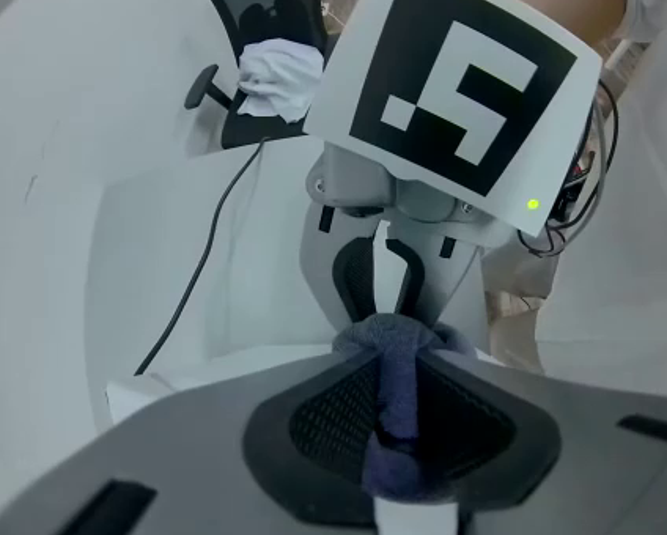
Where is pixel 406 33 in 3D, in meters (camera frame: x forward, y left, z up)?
(0.060, -0.022, 0.086)

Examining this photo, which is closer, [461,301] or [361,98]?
[361,98]

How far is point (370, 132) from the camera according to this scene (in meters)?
0.086

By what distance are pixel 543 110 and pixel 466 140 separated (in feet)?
0.111

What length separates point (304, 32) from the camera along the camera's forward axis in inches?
28.72

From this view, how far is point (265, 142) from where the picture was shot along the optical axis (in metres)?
0.465

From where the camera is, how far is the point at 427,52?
61 millimetres

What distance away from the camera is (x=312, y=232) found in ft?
0.456

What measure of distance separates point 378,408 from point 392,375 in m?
0.013

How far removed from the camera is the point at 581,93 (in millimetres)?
43

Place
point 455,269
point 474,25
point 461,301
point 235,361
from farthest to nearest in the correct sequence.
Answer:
point 235,361, point 461,301, point 455,269, point 474,25

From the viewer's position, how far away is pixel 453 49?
56 millimetres

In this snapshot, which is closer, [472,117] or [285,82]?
[472,117]

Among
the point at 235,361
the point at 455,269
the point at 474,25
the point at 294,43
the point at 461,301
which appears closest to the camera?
the point at 474,25

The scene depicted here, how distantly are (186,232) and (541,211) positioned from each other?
1.909ft

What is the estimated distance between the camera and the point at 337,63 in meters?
0.075

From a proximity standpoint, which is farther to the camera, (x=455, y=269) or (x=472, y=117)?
(x=455, y=269)

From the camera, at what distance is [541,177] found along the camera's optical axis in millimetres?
66

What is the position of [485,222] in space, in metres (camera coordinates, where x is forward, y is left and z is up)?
(0.107, -0.080, 0.023)

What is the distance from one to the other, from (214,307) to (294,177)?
11.20 inches

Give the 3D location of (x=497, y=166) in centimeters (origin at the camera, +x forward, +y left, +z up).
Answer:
(7.2, -6.3, 4.0)

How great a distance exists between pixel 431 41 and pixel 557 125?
5.9cm

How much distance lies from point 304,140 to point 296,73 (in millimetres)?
624
